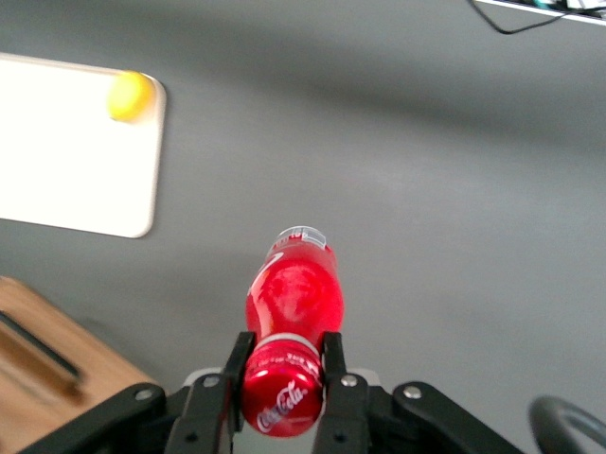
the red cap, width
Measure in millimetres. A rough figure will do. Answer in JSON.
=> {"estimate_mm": 25}
